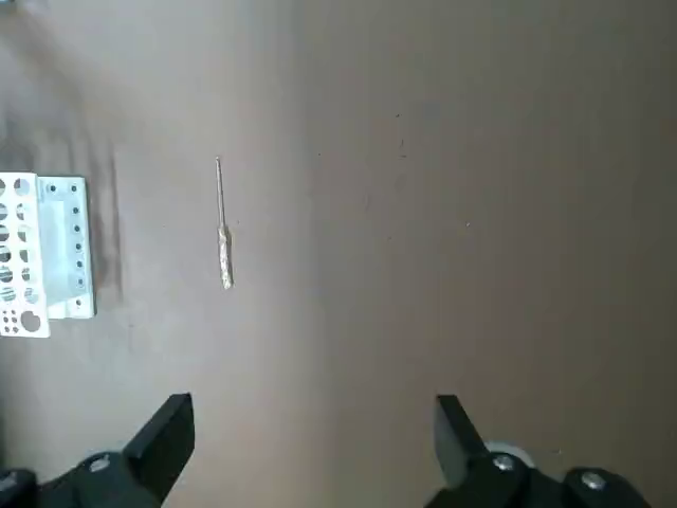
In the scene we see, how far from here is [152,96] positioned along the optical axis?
59.2 cm

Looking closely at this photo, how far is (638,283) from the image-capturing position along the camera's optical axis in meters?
0.567

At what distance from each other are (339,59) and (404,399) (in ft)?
1.645

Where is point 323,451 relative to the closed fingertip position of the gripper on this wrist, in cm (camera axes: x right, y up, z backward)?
(-1.8, -25.4, -48.8)

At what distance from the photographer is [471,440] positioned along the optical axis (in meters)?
0.108

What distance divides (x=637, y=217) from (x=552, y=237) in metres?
0.114

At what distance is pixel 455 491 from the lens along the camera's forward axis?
0.083m

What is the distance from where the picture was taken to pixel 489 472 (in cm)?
9.3

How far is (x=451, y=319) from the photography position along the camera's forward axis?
23.51 inches

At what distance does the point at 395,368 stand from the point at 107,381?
464mm

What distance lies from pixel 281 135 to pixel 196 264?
0.231 m

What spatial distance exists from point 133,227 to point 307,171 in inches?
11.03

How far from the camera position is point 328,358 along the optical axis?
2.041 ft

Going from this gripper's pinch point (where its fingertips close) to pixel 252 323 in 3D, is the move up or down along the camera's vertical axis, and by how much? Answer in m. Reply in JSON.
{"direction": "down", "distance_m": 0.048}

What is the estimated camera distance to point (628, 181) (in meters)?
0.550

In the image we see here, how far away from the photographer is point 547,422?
60.6 cm

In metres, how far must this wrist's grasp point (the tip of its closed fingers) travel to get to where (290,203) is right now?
0.463

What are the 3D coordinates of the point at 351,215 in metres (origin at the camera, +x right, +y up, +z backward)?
(0.017, 0.058, -0.589)

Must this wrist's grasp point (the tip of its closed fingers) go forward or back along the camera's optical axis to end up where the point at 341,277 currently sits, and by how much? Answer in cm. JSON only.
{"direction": "forward", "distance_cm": 44.8}

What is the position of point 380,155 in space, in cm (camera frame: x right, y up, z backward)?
(5.7, 14.1, -57.4)

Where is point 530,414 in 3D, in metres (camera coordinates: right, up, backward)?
(0.284, -0.236, -0.606)

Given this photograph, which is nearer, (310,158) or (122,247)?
(310,158)

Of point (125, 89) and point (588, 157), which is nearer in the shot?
point (588, 157)

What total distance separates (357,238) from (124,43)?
437 millimetres
